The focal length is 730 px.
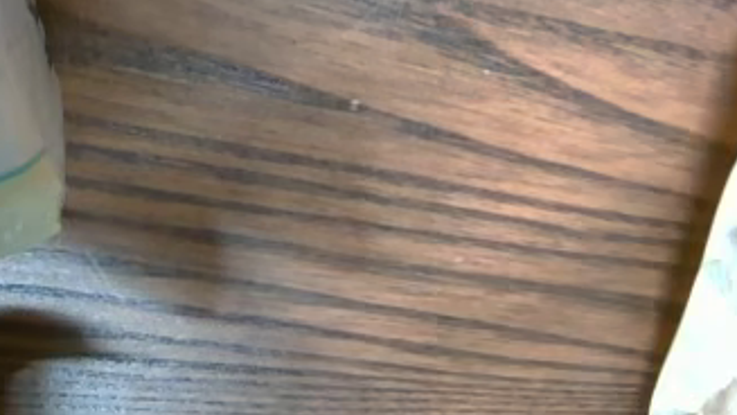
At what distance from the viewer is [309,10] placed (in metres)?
0.091

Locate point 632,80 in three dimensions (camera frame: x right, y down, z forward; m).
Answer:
(0.039, -0.019, 0.114)

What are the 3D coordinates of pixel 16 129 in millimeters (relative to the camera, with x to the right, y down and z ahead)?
(-30, -7, 59)

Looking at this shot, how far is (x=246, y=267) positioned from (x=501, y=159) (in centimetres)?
4.1

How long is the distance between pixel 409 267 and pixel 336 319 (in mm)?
14

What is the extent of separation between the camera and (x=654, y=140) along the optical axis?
0.397 feet

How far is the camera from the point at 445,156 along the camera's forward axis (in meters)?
0.108

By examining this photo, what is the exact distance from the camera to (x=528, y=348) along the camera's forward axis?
0.134 metres

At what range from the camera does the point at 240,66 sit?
3.57 inches

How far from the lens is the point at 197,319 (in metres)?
0.106

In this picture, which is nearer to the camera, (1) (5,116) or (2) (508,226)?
(1) (5,116)

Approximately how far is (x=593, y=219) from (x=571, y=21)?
0.116ft

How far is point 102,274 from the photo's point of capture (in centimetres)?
9.7

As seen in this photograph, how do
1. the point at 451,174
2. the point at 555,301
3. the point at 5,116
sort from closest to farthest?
the point at 5,116, the point at 451,174, the point at 555,301

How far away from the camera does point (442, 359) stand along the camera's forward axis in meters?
0.128

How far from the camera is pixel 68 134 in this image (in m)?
0.087

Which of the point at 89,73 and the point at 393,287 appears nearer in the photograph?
the point at 89,73

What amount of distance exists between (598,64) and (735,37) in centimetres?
2.4

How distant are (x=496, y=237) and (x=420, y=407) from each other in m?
0.035

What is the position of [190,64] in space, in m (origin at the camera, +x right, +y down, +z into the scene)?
(-0.022, -0.017, 0.088)

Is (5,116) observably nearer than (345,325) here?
Yes

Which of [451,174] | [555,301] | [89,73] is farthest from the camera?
[555,301]

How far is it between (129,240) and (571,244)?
7.2 centimetres
